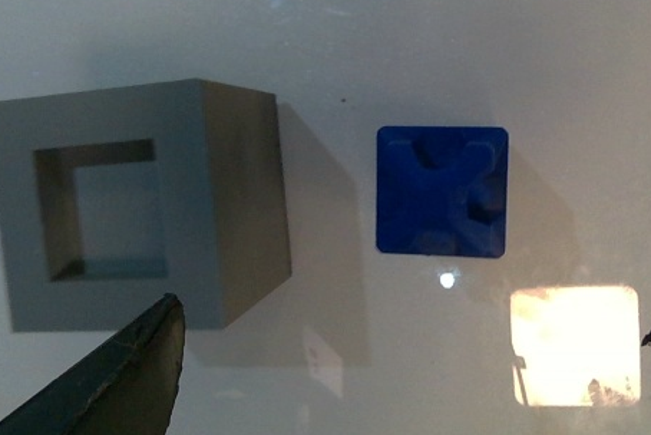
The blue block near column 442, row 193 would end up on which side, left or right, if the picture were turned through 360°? Right.
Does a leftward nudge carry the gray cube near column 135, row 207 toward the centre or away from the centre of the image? Away from the centre.
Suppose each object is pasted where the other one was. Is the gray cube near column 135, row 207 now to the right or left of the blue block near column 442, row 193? Right.
